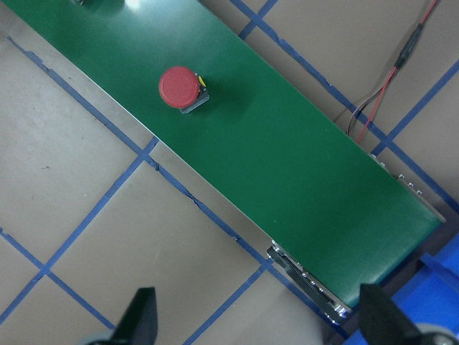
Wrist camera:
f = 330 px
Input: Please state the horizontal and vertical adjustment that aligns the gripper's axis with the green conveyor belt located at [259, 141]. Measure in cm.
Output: Move the gripper 2.0 centimetres right and 6.8 centimetres up.
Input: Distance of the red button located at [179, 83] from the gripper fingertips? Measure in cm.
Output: 22.8 centimetres away.
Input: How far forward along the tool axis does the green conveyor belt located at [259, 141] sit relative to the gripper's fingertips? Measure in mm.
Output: About 239 millimetres along the axis.
